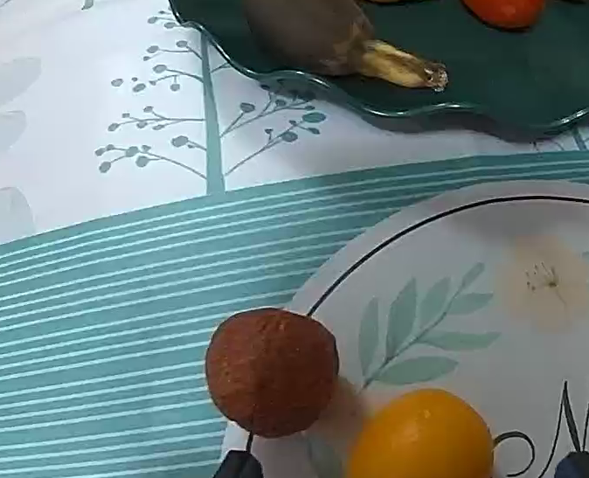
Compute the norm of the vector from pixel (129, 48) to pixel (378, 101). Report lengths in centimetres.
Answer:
roughly 12.4 cm
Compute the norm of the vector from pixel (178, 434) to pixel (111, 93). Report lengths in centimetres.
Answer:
roughly 13.7 cm
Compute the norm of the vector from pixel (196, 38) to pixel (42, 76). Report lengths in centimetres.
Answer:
roughly 7.3 cm
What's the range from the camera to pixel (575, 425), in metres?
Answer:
roughly 0.126 m
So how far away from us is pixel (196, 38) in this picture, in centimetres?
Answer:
roughly 21.5 cm
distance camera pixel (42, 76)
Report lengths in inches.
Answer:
roughly 8.6 in
